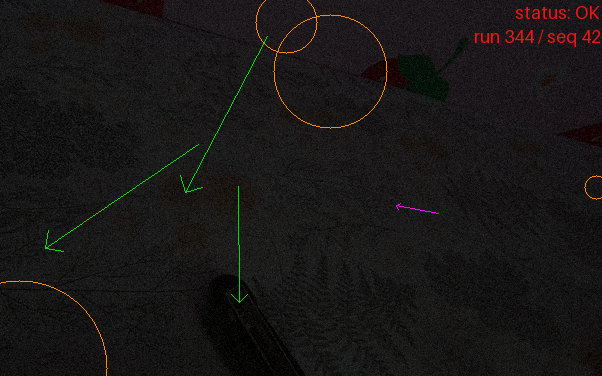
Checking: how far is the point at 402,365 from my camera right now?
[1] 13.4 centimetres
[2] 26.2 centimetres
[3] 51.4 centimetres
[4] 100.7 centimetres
2
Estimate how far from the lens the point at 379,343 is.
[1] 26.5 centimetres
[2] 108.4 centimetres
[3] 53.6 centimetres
1
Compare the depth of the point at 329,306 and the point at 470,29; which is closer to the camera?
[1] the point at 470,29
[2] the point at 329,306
2
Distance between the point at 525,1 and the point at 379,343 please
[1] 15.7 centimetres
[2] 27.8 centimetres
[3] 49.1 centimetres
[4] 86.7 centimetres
3
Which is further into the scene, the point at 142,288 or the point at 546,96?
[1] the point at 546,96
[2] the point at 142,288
1
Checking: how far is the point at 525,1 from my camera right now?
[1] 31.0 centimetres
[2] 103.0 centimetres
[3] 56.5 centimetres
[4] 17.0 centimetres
3
